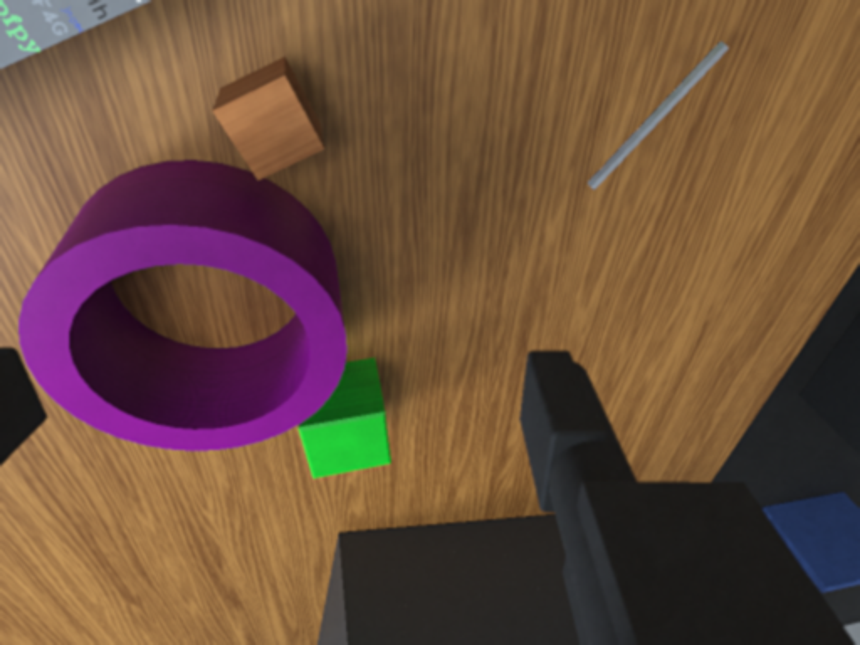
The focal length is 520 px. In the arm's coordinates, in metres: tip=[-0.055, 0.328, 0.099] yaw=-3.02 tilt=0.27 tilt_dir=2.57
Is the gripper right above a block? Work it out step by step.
Block: pixel (269, 118)
Spot straight below the gripper: (282, 166)
Offset right in the picture ~ 0.001 m
Offset up in the picture ~ 0.025 m
Picture right, in the arm's axes = (cos(yaw), sin(yaw)) = (cos(-3.02), sin(-3.02)) = (-0.993, -0.121)
Picture up, in the arm's axes = (-sin(yaw), cos(yaw)) = (0.121, -0.993)
Move = offset right * picture right + offset up * picture up = 0.001 * (-0.993, -0.121) + 0.025 * (0.121, -0.993) = (0.002, -0.025) m
Goal = tip + move = (-0.055, 0.328) + (0.002, -0.025) = (-0.053, 0.303) m
Distance to move = sqrt(0.002**2 + (-0.025)**2) = 0.025 m
Lined up (within 0.02 m)? 0.025 >= 0.02, so no
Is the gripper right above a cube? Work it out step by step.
Cube: pixel (348, 424)
Spot straight below the gripper: (282, 166)
Offset right in the picture ~ 0.012 m
Offset up in the picture ~ -0.104 m
Picture right, in the arm's axes = (cos(yaw), sin(yaw)) = (cos(-3.02), sin(-3.02)) = (-0.993, -0.121)
Picture up, in the arm's axes = (-sin(yaw), cos(yaw)) = (0.121, -0.993)
Move = offset right * picture right + offset up * picture up = 0.012 * (-0.993, -0.121) + (-0.104) * (0.121, -0.993) = (-0.025, 0.102) m
Goal = tip + move = (-0.055, 0.328) + (-0.025, 0.102) = (-0.080, 0.430) m
Distance to move = sqrt((-0.025)**2 + 0.102**2) = 0.105 m
Lined up (within 0.02 m)? 0.105 >= 0.02, so no
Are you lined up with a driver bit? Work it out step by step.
Driver bit: pixel (659, 113)
Spot straight below the gripper: (282, 166)
Offset right in the picture ~ 0.149 m
Offset up in the picture ~ 0.012 m
Picture right, in the arm's axes = (cos(yaw), sin(yaw)) = (cos(-3.02), sin(-3.02)) = (-0.993, -0.121)
Picture up, in the arm's axes = (-sin(yaw), cos(yaw)) = (0.121, -0.993)
Move = offset right * picture right + offset up * picture up = 0.149 * (-0.993, -0.121) + 0.012 * (0.121, -0.993) = (-0.147, -0.030) m
Goal = tip + move = (-0.055, 0.328) + (-0.147, -0.030) = (-0.202, 0.298) m
Distance to move = sqrt((-0.147)**2 + (-0.030)**2) = 0.150 m
Lined up (within 0.02 m)? 0.150 >= 0.02, so no
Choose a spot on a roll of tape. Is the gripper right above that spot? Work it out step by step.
Roll of tape: pixel (165, 372)
Spot straight below the gripper: (282, 166)
Offset right in the picture ~ -0.060 m
Offset up in the picture ~ -0.075 m
Picture right, in the arm's axes = (cos(yaw), sin(yaw)) = (cos(-3.02), sin(-3.02)) = (-0.993, -0.121)
Picture up, in the arm's axes = (-sin(yaw), cos(yaw)) = (0.121, -0.993)
Move = offset right * picture right + offset up * picture up = -0.060 * (-0.993, -0.121) + (-0.075) * (0.121, -0.993) = (0.051, 0.082) m
Goal = tip + move = (-0.055, 0.328) + (0.051, 0.082) = (-0.004, 0.410) m
Distance to move = sqrt(0.051**2 + 0.082**2) = 0.097 m
Lined up (within 0.02 m)? 0.097 >= 0.02, so no
